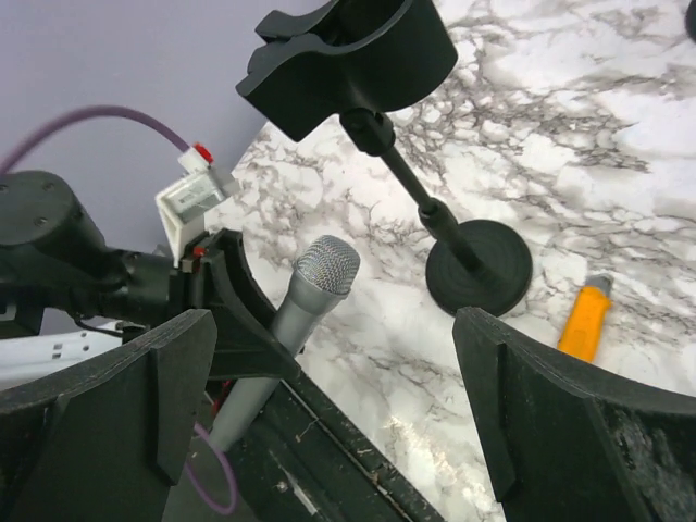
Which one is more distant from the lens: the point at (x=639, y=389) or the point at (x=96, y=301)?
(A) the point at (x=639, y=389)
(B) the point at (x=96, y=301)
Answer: (B) the point at (x=96, y=301)
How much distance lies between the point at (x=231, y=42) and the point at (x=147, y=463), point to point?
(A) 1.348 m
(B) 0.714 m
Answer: (B) 0.714 m
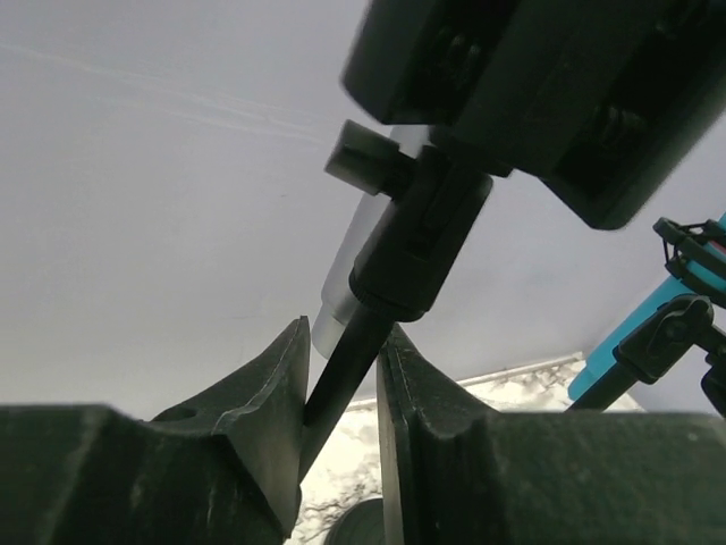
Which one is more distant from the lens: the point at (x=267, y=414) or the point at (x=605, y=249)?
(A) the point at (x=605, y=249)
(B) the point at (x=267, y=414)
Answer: (A) the point at (x=605, y=249)
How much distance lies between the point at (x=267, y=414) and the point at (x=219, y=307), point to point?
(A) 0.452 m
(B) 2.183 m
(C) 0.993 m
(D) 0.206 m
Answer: (D) 0.206 m
